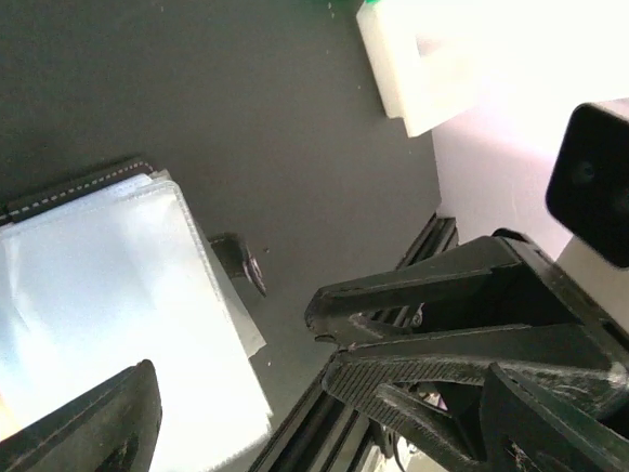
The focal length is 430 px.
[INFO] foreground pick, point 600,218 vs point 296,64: Point 600,218
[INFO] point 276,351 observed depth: 23cm
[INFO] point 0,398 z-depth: 11cm
